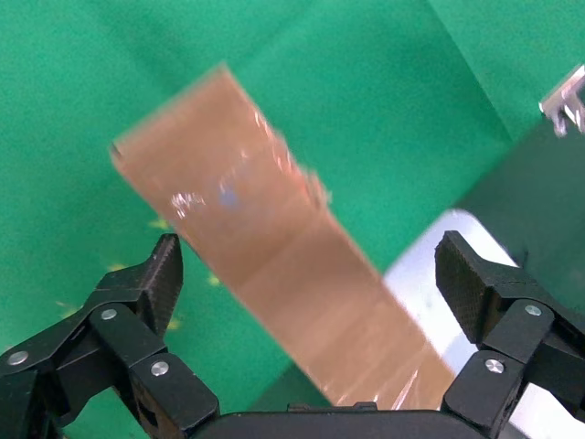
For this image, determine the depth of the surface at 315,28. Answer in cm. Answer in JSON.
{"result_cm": 37.9}
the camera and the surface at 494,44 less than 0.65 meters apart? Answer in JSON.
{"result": true}
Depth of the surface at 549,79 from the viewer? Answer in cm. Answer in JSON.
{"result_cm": 47.1}
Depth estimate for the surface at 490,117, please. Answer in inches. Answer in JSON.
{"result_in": 18.4}
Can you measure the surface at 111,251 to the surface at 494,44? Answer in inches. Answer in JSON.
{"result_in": 17.9}
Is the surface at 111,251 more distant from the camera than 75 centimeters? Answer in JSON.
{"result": false}
